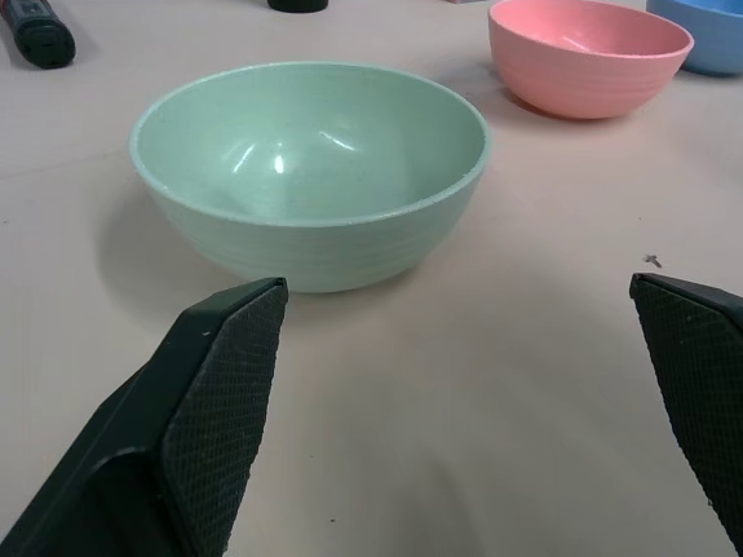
| the green bowl_width | 11.5 cm |
| the green bowl depth (from camera) | 26.5 cm |
